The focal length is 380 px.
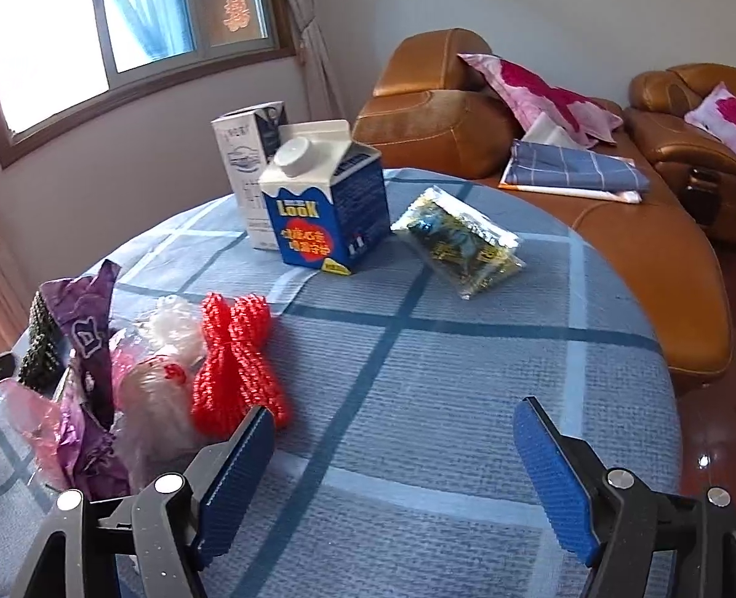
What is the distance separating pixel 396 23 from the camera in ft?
6.430

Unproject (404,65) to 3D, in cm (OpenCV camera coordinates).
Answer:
(11.7, -83.7, 117.2)

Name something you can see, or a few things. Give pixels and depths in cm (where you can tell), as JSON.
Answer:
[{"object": "dark snack packet", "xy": [460, 243], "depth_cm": 25.8}, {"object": "blue carton", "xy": [328, 206], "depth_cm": 25.7}, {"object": "red mesh net", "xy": [239, 360]}, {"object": "orange sofa", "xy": [672, 249], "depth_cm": 58.0}, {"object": "blue checked cloth", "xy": [457, 569], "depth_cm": 10.7}, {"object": "white carton", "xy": [248, 175], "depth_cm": 30.3}]

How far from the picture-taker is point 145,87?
1235 millimetres

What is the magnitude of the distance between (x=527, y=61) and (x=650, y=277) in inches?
76.38

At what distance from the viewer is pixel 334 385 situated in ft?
0.651

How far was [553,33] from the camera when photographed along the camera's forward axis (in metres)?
1.641

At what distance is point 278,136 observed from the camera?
11.08 inches

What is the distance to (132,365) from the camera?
0.182 m

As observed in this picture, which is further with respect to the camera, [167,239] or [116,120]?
[116,120]

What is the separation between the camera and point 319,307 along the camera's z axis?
258mm

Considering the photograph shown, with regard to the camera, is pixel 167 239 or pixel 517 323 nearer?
pixel 517 323

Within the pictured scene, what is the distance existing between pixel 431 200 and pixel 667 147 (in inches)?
56.83

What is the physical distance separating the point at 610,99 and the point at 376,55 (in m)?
1.518

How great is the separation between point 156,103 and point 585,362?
1.785 m

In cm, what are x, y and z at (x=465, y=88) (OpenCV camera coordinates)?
(31.5, -70.4, 109.9)

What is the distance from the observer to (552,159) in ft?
2.946

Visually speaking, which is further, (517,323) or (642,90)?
(642,90)
